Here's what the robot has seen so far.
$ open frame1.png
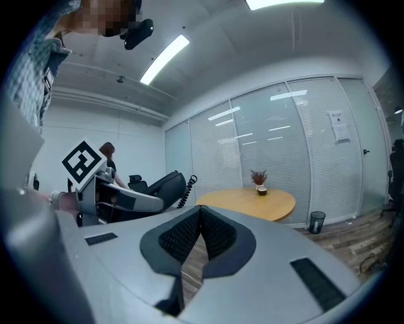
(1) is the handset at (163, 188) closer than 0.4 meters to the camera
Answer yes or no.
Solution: yes
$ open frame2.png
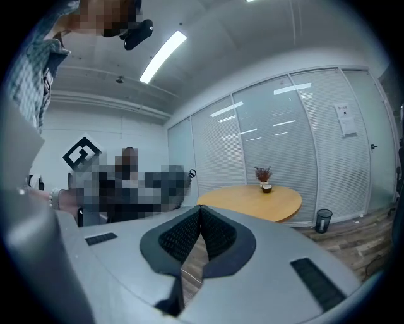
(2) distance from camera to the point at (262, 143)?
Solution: 1.24 meters
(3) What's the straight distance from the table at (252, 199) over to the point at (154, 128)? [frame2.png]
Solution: 2.88 meters
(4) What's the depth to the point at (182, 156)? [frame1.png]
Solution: 2.27 meters
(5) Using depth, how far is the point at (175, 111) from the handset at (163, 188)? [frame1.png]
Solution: 2.79 meters
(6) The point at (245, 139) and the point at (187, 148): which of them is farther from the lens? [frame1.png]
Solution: the point at (187, 148)
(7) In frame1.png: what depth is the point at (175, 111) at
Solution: 2.48 meters
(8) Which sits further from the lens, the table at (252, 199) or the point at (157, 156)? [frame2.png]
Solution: the point at (157, 156)
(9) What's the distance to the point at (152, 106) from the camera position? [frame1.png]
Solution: 2.48 meters
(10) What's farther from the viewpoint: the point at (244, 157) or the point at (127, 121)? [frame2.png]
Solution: the point at (127, 121)
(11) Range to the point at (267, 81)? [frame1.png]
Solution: 1.17 meters
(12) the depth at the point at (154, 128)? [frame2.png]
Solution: 2.55 meters
